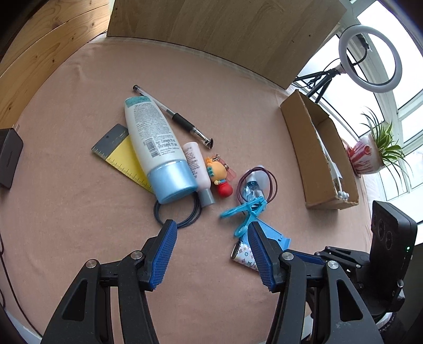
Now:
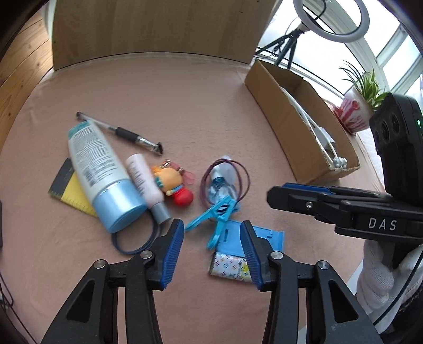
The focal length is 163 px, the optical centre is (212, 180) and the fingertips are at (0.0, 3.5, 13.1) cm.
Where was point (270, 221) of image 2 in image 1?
[282, 227]
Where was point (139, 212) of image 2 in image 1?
[189, 192]
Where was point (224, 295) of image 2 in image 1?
[237, 281]
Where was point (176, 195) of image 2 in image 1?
[221, 186]
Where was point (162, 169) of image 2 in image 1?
[214, 161]
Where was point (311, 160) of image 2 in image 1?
[322, 187]
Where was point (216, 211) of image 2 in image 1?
[251, 206]
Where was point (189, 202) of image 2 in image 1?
[229, 194]
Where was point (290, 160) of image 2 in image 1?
[305, 184]
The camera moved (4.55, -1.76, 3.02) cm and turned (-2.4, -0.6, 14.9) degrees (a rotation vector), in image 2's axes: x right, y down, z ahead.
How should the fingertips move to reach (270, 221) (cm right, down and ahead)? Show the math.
In image 1: (282, 227)
Lens distortion: too large to triangulate
Depth: about 18.2 cm
Right of the camera: about 7.0 cm
Down from the camera: about 4.9 cm
From the fingertips = (right, down, depth) - fingertips = (7.0, 4.9, 18.2) - (0.0, 3.5, 13.1) = (7.0, 1.4, 5.1) cm
Between the fingers? no
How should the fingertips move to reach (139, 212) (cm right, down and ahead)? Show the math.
In image 1: (189, 192)
Lens distortion: too large to triangulate
Depth: about 12.7 cm
Right of the camera: about -6.2 cm
Down from the camera: about 2.7 cm
From the fingertips = (right, down, depth) - fingertips = (-6.2, 2.7, 12.7) - (0.0, 3.5, 13.1) = (-6.2, -0.8, -0.4) cm
Between the fingers? no
